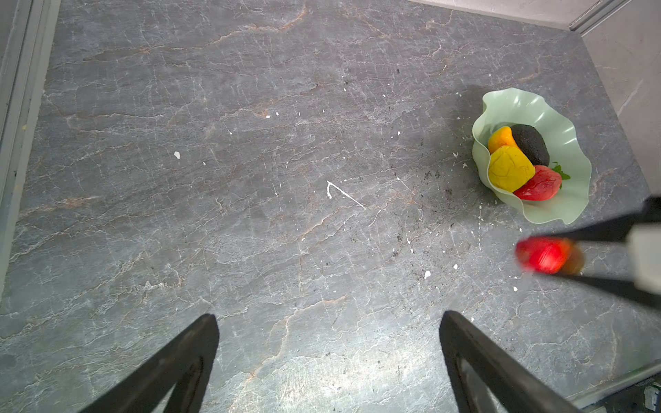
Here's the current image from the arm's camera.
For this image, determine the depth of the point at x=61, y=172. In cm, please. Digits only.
26.5
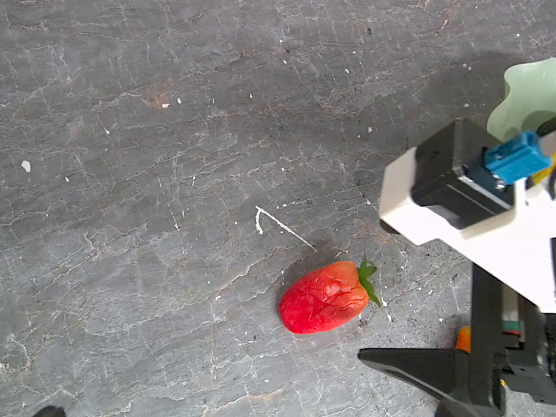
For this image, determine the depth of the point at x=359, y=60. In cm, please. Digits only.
44.1
